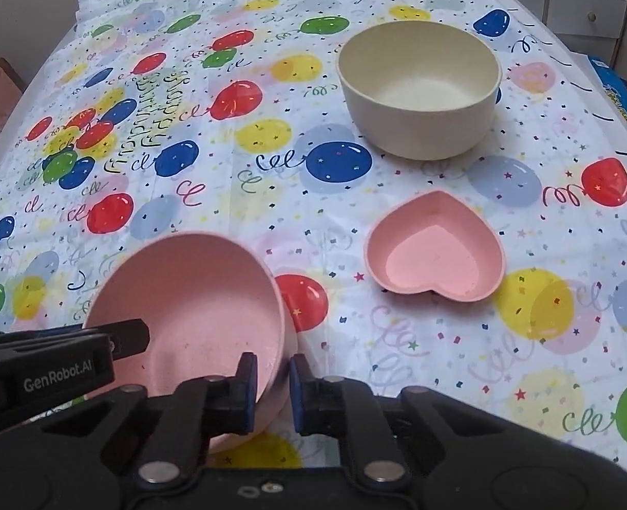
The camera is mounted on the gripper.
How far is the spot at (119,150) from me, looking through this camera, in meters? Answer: 0.325 m
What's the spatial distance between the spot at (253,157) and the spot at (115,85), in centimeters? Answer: 26.7 cm
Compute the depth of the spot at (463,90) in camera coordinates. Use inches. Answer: 9.9 in
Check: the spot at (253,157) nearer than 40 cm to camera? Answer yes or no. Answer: yes
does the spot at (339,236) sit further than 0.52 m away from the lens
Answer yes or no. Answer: no
